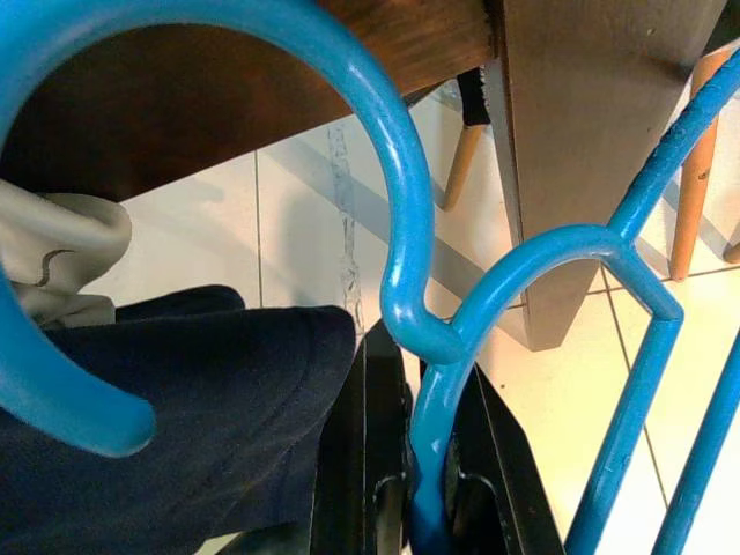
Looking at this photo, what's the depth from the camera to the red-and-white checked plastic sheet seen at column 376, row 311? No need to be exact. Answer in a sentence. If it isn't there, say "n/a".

n/a

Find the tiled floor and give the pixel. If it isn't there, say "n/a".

column 555, row 382

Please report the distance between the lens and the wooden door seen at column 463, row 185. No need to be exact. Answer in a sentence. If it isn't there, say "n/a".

n/a

